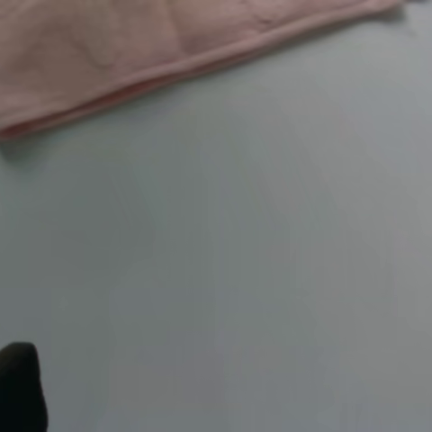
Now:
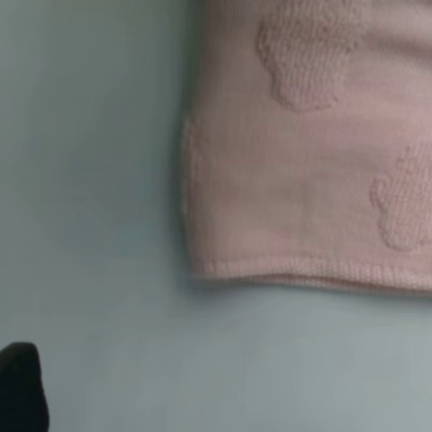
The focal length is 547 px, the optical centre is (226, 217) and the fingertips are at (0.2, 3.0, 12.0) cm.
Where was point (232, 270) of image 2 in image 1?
[7, 121]
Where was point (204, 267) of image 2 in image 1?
out of view
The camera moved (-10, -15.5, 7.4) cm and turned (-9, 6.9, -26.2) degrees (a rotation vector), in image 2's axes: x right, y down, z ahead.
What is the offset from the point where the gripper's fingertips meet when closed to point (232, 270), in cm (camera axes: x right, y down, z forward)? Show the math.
In image 1: (7, 121)
Lens distortion: small
Without the rotation = (7, 121) rotated by (9, -6.9, 26.2) degrees = (8, -90)
Parallax in y = -90 - 270 = -360 px
Pixels from centre = -90 - 217 = -307 px
Depth = (focal length · move down - pixels from centre · move ahead) / parallax = (547 · (-15.5) - (-307) · 7.4) / (-360) = (-8478.5 - (-2271.8)) / (-360) = -6206.7 / (-360) = 17.2 cm
Right of the camera = (x - centre x) · depth / focal length = (232 - 226) · 17.2 / 547 = 0.2 cm
Down from the camera = (y - centre y) · depth / focal length = (270 - 217) · 17.2 / 547 = 1.7 cm
Offset = (right, down, depth) - fingertips = (0.2, 1.7, 17.2) - (0.2, 3.0, 12.0) = (0.0, -1.3, 5.2) cm
Between the fingers? no
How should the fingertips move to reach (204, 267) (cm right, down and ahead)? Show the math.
In image 1: out of view, so can't triangulate
Depth ≈ 17.4 cm
Right of the camera = (x - centre x) · depth / focal length = (204 - 226) · 17.4 / 547 = -0.7 cm
Down from the camera = (y - centre y) · depth / focal length = (267 - 217) · 17.4 / 547 = 1.6 cm
Offset = (right, down, depth) - fingertips = (-0.7, 1.6, 17.4) - (0.2, 3.0, 12.0) = (-0.9, -1.4, 5.4) cm
Between the fingers? no
